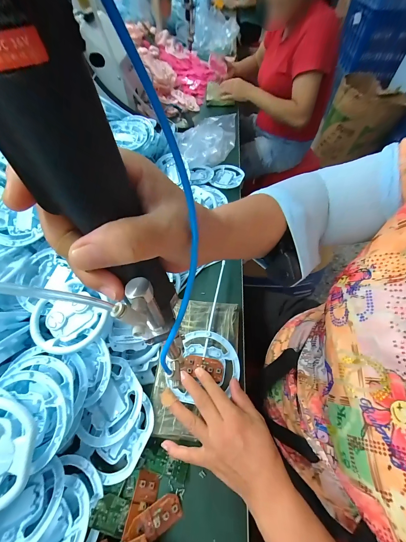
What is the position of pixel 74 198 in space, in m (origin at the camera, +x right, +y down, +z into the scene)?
(-0.060, -0.034, 0.106)

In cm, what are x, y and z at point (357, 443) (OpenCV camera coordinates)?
(11.9, 13.3, 17.4)

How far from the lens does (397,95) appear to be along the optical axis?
1707 millimetres

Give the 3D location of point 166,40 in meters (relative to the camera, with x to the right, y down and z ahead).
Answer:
(-0.172, -1.077, 1.057)

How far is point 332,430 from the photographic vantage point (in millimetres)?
212

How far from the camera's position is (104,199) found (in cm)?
11.1

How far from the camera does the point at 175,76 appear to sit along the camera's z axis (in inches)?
39.47

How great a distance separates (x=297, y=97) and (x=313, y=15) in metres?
0.309

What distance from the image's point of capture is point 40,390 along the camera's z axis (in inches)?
10.22

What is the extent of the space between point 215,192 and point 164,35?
1.039 meters

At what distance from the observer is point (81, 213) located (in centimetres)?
11.0

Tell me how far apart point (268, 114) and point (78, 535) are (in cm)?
114.6

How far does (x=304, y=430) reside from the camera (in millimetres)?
283

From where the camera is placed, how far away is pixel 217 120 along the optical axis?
774 millimetres

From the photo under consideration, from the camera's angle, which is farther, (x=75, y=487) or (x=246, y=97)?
(x=246, y=97)

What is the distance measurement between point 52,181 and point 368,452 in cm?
26.1

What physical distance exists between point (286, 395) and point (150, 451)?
0.214 metres

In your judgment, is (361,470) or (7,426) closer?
(361,470)

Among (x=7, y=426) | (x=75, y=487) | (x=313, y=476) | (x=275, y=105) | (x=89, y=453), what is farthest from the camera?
(x=275, y=105)

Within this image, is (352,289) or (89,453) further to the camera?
(89,453)

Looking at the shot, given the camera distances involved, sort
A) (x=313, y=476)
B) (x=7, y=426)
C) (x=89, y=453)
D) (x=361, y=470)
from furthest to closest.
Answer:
(x=313, y=476) > (x=89, y=453) > (x=7, y=426) > (x=361, y=470)

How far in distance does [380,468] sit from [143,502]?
0.266 metres

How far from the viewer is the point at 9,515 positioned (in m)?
0.239
